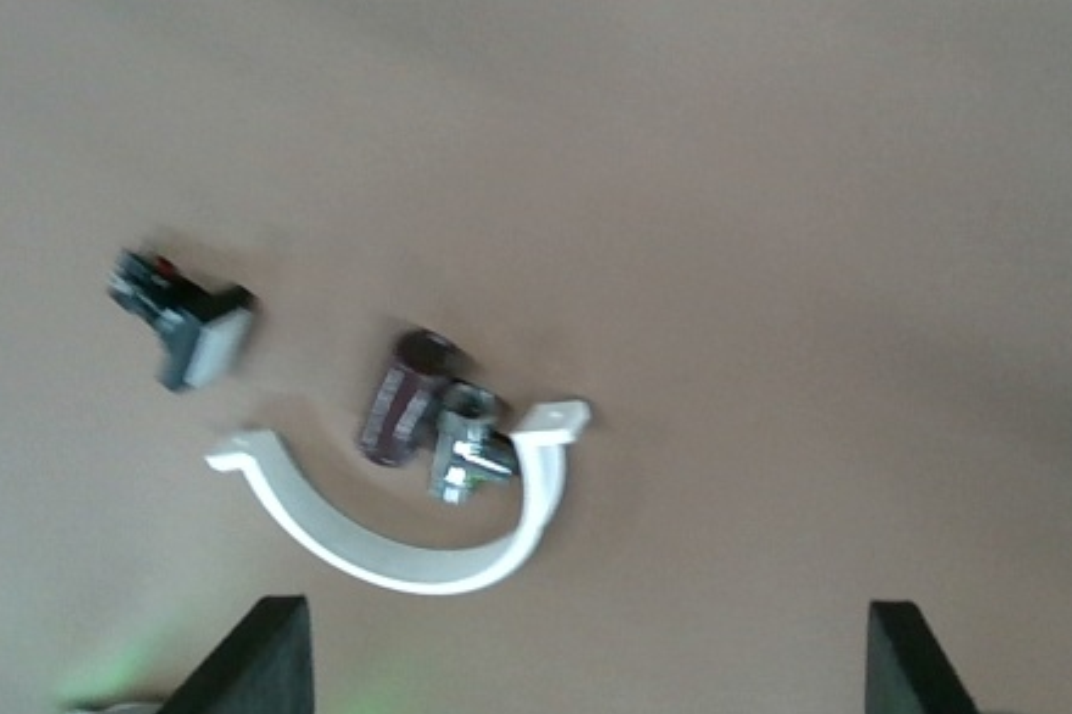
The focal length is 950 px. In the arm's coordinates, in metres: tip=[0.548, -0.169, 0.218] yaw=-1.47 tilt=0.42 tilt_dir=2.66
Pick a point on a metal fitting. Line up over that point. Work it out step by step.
Metal fitting: pixel (469, 449)
Where the gripper would land: (755, 217)
Gap right in the image ≈ -0.125 m
Gap up in the image ≈ -0.115 m
Image right, in the arm's axes = (cos(yaw), sin(yaw)) = (cos(-1.47), sin(-1.47)) = (0.101, -0.995)
Image up, in the arm's axes = (-sin(yaw), cos(yaw)) = (0.995, 0.101)
Move = gap right * image right + gap up * image up = -0.125 * (0.101, -0.995) + (-0.115) * (0.995, 0.101) = (-0.127, 0.113) m
New position = tip + move = (0.548, -0.169) + (-0.127, 0.113) = (0.421, -0.056) m
Distance to move = sqrt((-0.127)^2 + 0.113^2) = 0.170 m
Lined up before the move (within 0.02 m)? 0.170 >= 0.02, so no
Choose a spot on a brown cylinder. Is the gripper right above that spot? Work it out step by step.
Brown cylinder: pixel (412, 393)
Where the gripper would land: (755, 217)
Gap right in the image ≈ -0.144 m
Gap up in the image ≈ -0.083 m
Image right, in the arm's axes = (cos(yaw), sin(yaw)) = (cos(-1.47), sin(-1.47)) = (0.101, -0.995)
Image up, in the arm's axes = (-sin(yaw), cos(yaw)) = (0.995, 0.101)
Move = gap right * image right + gap up * image up = -0.144 * (0.101, -0.995) + (-0.083) * (0.995, 0.101) = (-0.097, 0.135) m
New position = tip + move = (0.548, -0.169) + (-0.097, 0.135) = (0.451, -0.034) m
Distance to move = sqrt((-0.097)^2 + 0.135^2) = 0.166 m
Lined up (within 0.02 m)? 0.166 >= 0.02, so no
